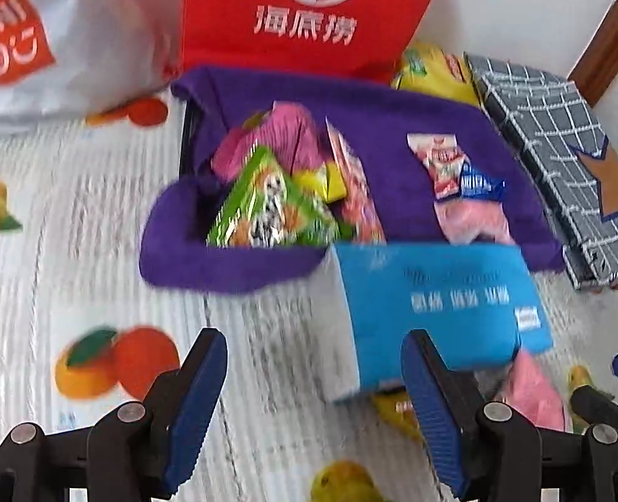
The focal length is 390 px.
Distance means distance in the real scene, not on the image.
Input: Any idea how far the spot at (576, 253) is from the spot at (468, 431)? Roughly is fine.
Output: Roughly 37 centimeters in a straight line.
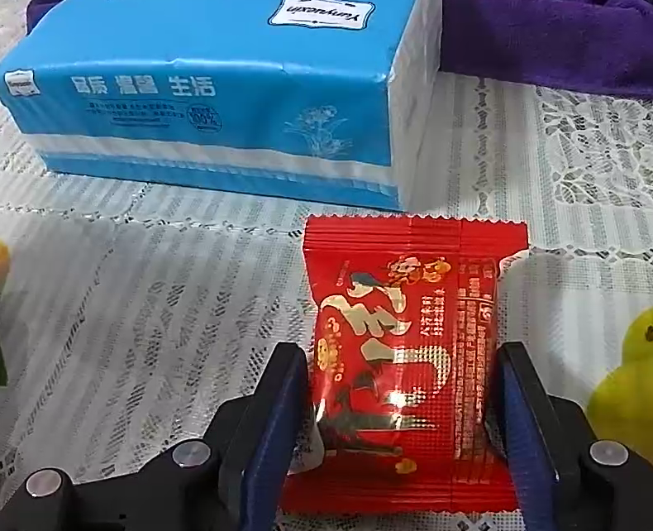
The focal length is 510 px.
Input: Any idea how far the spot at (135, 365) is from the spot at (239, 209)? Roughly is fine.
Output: Roughly 6 centimeters in a straight line.
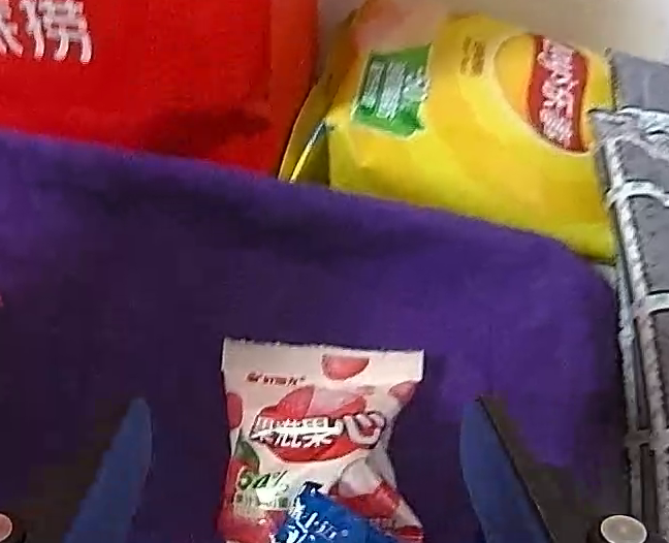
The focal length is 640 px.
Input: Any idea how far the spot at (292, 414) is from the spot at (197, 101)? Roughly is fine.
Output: Roughly 11 centimeters in a straight line.
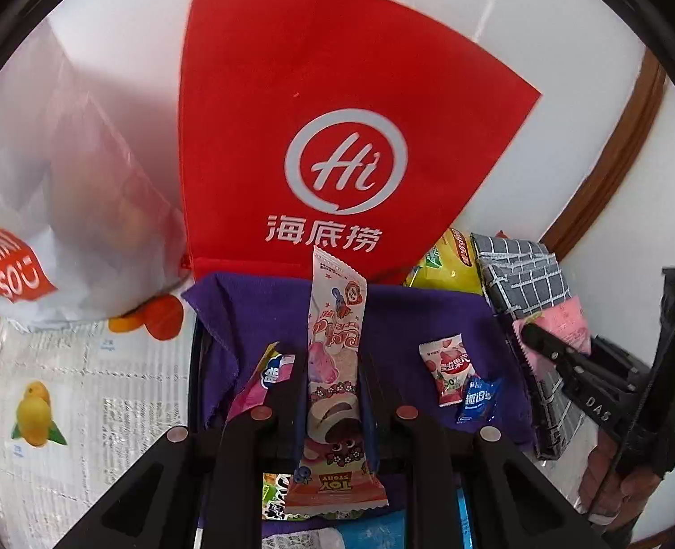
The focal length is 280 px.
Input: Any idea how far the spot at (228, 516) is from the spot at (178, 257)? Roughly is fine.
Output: Roughly 25 centimeters in a straight line.
